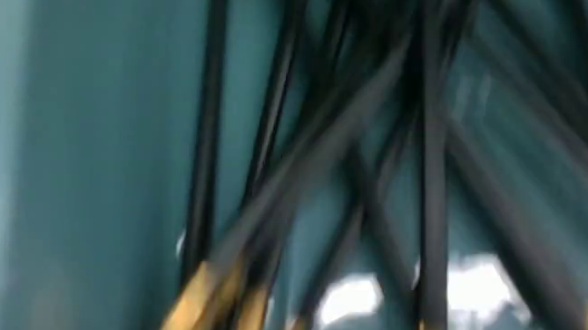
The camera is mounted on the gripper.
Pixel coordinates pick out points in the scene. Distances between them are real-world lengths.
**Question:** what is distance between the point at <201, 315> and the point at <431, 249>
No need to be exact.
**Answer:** 62 millimetres

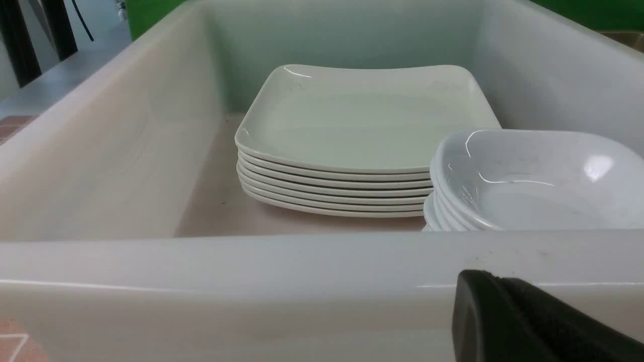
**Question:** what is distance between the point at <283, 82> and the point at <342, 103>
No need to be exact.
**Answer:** 75 millimetres

